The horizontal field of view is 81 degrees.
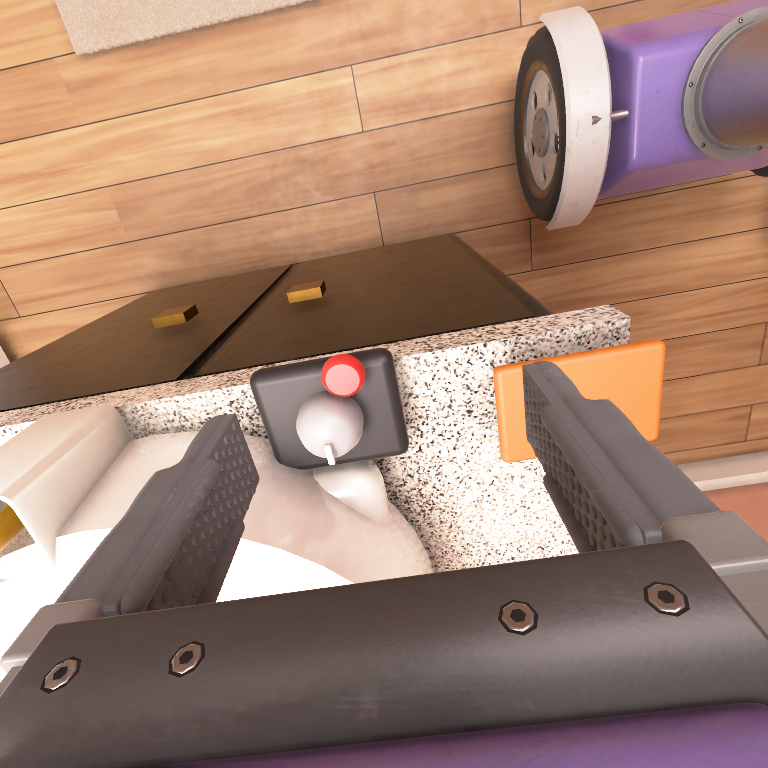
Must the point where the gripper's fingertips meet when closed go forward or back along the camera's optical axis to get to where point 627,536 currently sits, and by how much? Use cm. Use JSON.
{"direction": "back", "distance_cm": 7.5}

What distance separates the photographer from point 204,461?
0.125 m

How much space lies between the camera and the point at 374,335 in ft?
1.617

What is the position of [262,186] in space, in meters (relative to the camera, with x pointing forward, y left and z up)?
(1.081, 0.293, 0.476)

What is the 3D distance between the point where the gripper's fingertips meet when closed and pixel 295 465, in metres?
0.258

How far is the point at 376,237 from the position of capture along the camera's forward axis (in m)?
1.132

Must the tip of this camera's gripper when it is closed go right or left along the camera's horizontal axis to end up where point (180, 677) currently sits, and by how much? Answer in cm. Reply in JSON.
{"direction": "left", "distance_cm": 2.5}

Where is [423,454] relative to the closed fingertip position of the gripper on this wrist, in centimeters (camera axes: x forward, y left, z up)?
(27.8, -3.8, -5.4)

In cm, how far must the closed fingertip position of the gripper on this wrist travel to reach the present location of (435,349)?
24.5

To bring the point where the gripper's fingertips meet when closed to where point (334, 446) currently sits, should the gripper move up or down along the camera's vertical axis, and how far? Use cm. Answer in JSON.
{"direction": "down", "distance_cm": 3.4}

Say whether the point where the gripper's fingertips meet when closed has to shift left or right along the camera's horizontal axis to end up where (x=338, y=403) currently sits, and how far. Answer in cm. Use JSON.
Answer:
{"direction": "left", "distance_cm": 3.5}

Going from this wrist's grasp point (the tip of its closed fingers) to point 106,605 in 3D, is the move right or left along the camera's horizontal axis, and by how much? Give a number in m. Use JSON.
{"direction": "left", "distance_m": 0.051}

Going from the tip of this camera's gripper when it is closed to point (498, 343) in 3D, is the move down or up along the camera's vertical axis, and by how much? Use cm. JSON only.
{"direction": "up", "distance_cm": 4.9}

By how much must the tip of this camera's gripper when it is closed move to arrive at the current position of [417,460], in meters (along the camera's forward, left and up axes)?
(0.281, -0.033, -0.060)

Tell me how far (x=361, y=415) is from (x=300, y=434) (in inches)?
2.00

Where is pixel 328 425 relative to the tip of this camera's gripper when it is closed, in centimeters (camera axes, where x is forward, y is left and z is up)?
(18.7, 4.2, -1.8)

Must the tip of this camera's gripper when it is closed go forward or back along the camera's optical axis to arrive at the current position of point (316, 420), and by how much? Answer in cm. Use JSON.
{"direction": "forward", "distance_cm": 18.8}

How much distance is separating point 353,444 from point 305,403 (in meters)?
0.050

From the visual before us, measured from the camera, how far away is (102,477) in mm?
370

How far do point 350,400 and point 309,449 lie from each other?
5.0cm
